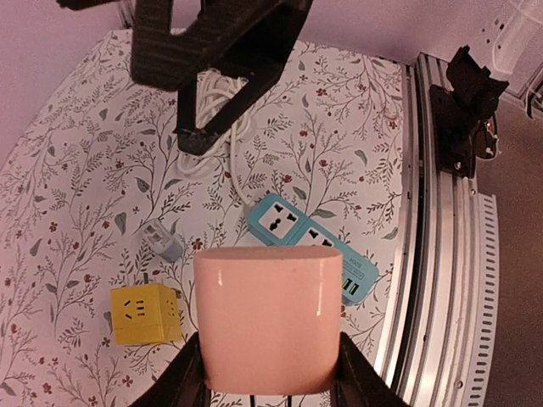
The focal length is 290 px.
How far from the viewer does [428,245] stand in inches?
13.26

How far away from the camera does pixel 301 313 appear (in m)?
0.071

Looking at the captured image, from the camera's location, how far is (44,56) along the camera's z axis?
0.428 meters

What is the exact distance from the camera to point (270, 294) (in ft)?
0.233

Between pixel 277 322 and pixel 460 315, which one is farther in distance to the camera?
pixel 460 315

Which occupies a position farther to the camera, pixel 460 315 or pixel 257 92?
pixel 460 315

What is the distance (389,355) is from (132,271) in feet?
1.064

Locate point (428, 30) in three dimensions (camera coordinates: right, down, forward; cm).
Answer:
(33.5, -35.5, 47.6)

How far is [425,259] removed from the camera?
33.2 centimetres

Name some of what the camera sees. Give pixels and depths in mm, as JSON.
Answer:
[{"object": "yellow cube", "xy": [146, 314], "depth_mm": 249}, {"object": "teal power strip", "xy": [361, 272], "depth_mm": 296}, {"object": "pink plug", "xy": [267, 318], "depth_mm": 71}]

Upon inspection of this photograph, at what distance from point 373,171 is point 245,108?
0.908 ft

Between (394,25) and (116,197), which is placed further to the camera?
(394,25)

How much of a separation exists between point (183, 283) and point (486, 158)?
51.0 centimetres

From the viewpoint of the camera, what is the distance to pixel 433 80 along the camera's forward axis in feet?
1.585

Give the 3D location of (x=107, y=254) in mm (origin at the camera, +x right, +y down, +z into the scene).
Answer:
(-212, 73, 335)

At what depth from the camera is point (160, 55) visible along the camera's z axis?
0.066m

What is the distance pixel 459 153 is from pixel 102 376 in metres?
0.594

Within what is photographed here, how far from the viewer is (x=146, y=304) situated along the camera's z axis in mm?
253
